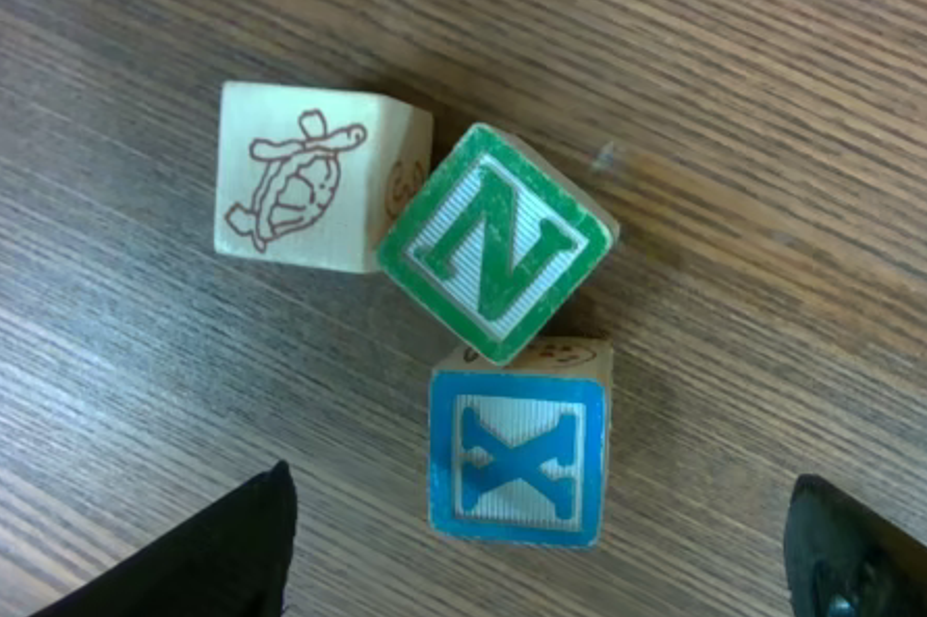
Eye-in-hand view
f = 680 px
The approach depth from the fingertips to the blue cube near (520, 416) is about 2.0 cm.
